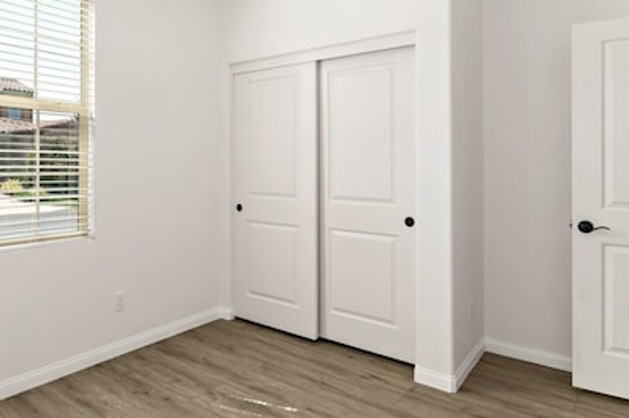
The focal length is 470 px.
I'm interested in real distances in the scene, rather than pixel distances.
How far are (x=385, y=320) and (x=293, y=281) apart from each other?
2.44ft

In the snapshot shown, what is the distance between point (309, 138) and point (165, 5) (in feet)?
4.82

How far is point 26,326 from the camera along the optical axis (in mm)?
2631

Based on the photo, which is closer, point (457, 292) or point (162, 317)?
point (457, 292)

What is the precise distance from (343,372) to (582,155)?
75.5 inches

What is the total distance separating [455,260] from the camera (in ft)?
9.56

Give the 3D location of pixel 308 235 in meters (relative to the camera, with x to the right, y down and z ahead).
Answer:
(-0.06, 0.18, 3.52)

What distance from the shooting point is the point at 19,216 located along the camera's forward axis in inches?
102

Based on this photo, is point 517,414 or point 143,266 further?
point 143,266

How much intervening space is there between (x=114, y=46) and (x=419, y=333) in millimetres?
2687

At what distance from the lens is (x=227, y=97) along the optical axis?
3.78 meters

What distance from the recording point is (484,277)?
348 centimetres

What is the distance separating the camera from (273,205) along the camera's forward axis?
12.1 ft

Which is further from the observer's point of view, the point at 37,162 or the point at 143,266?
the point at 143,266

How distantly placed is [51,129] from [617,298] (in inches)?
134

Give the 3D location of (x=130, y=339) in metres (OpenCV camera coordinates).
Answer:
(-1.28, 0.90, 3.24)

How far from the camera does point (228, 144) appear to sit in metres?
3.85

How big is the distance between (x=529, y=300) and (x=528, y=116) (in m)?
1.22

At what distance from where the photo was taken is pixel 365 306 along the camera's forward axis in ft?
11.1

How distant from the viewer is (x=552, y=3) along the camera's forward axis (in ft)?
10.1

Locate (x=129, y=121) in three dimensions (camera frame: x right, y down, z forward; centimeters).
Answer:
(-129, -61, 311)
